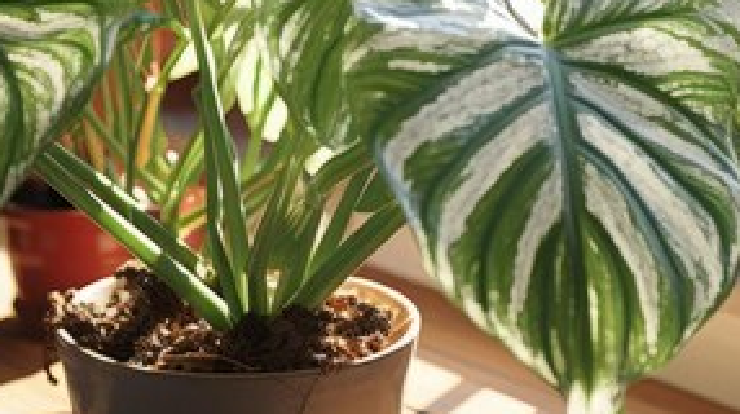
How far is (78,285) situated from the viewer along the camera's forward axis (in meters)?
1.60

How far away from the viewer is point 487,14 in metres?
0.84

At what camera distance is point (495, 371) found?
160 cm

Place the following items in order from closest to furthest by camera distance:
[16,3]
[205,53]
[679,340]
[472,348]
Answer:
1. [679,340]
2. [16,3]
3. [205,53]
4. [472,348]

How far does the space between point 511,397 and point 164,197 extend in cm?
41

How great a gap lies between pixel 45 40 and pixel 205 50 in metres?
0.23

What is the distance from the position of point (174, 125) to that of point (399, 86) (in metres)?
1.54

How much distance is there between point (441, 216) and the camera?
74 cm

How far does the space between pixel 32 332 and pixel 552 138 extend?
996 millimetres

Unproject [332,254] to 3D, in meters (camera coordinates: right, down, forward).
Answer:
(-0.03, 0.03, 1.16)

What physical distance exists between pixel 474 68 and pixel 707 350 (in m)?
0.83

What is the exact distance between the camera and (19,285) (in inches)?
65.1

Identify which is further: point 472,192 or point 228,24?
point 228,24

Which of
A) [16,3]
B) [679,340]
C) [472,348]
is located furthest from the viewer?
[472,348]

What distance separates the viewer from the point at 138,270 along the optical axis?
1.25 m

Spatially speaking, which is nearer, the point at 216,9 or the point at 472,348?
the point at 216,9

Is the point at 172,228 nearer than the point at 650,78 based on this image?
No

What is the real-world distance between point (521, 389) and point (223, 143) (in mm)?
517

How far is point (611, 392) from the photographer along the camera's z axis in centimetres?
74

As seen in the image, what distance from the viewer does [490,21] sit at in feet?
2.71

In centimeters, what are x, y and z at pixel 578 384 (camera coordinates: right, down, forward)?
(9, 8, 74)

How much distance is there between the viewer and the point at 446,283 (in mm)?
731

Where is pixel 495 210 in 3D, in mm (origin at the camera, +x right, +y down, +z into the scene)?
(55, 2, 748)
